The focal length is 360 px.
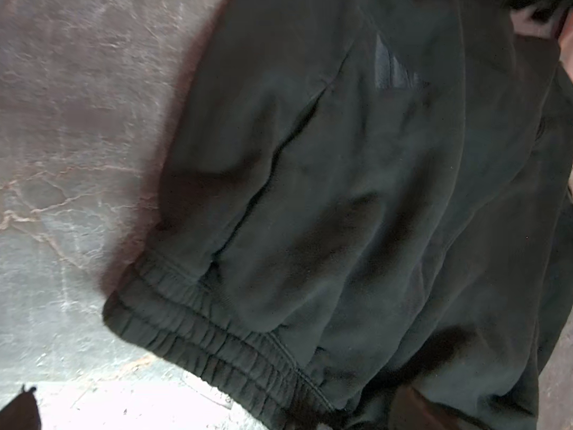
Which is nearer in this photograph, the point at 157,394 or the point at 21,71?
the point at 21,71

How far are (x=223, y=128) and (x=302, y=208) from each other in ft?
0.239

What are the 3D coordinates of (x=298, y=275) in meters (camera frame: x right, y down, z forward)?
(0.006, 0.036, 0.239)

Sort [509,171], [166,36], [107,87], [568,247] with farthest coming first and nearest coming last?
[568,247] → [509,171] → [166,36] → [107,87]

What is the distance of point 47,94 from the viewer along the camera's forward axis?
0.172 meters

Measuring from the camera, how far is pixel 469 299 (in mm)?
366

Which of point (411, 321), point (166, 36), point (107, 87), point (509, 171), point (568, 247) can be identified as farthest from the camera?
point (568, 247)

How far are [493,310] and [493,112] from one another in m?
0.168

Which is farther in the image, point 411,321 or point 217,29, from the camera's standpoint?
point 411,321

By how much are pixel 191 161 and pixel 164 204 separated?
0.097 ft

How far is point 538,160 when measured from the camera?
0.423 meters

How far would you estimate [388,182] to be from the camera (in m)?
0.287

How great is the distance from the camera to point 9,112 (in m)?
0.162

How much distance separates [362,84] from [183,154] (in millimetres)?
144

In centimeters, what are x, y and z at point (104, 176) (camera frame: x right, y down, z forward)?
(-10.5, -2.1, 19.1)

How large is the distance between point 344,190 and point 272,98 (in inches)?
3.13

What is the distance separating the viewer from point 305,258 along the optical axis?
0.801 ft

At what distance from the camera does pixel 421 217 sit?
0.292 meters

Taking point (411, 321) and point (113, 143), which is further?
point (411, 321)

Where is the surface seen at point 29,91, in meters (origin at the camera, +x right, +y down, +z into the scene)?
(-0.137, -0.062, 0.167)

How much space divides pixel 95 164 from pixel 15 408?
140 millimetres

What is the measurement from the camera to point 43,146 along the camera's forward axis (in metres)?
0.172

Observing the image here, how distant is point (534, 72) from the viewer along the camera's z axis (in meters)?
0.397
